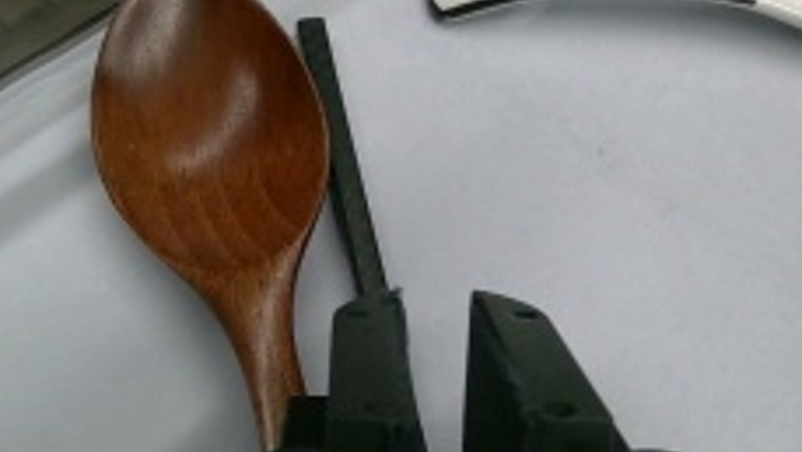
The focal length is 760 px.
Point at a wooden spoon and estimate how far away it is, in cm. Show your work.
Location: (211, 124)
Endpoints: (154, 249), (327, 142)
Apparent span = √((327 − 154)² + (249 − 142)²) = 203 px
Physical span ≈ 3.7 cm
Depth = focal length × physical span / apparent span = 760 × 3.7 / 203 = 13.9 cm
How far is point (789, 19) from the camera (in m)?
0.160
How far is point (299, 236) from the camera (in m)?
0.130
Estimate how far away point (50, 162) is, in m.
0.149
